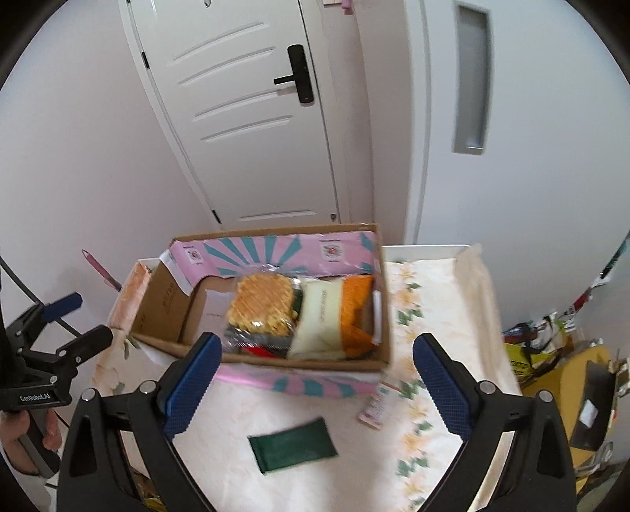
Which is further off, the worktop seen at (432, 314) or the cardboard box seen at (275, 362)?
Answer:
the worktop
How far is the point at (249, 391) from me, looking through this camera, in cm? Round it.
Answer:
28 centimeters
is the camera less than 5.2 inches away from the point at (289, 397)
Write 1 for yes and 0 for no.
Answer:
0
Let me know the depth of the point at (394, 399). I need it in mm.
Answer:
242 millimeters
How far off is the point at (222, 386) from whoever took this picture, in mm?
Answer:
287 millimeters
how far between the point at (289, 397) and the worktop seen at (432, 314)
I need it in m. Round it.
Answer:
0.22 meters
